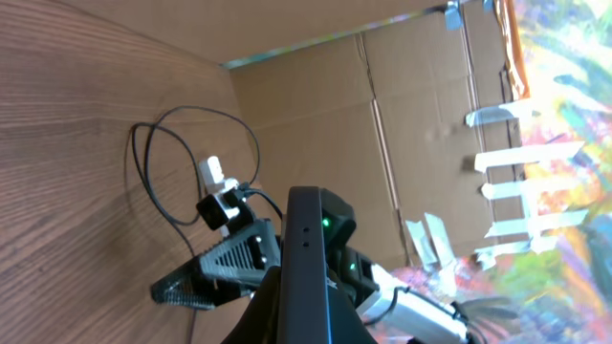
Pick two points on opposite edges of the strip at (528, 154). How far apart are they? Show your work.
Actual span ≈ 33.5 cm
Edges: (475, 163), (582, 146)
Span in pixels = √((582 - 475)² + (163 - 146)²) = 108 px
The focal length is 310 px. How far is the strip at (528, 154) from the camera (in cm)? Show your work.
Depth = focal length × actual span / span in pixels = 310 × 33.5 / 108 = 96.2 cm
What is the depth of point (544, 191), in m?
1.003
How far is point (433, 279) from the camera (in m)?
1.093
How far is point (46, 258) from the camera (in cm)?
30.9
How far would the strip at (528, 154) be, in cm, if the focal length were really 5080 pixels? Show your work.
Depth = focal length × actual span / span in pixels = 5080 × 33.5 / 108 = 1575.7 cm
